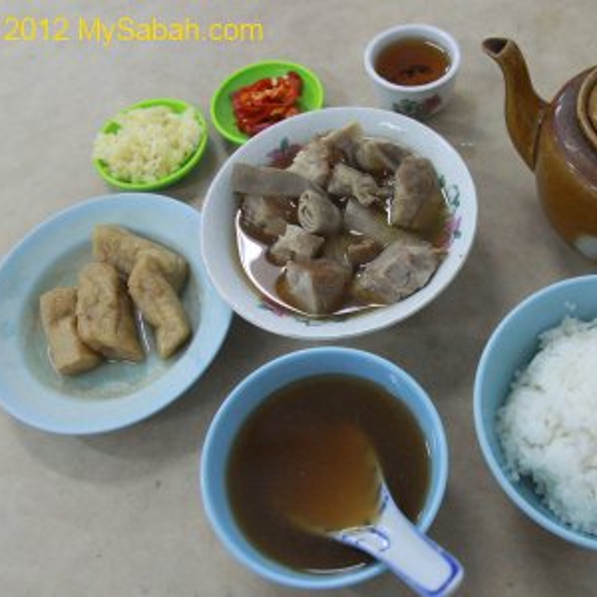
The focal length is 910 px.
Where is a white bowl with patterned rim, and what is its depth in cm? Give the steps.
Pixel: (301, 134)
Edges: (207, 269), (468, 172)
Span in the image = √((468 − 207)² + (269 − 172)²) = 278 px
Real span ≈ 15.0 cm
Distance = focal length × real span / span in the image = 910 × 15.0 / 278 = 49.1 cm
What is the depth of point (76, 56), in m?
0.669
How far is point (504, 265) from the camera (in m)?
0.527
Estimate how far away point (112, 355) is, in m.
0.493
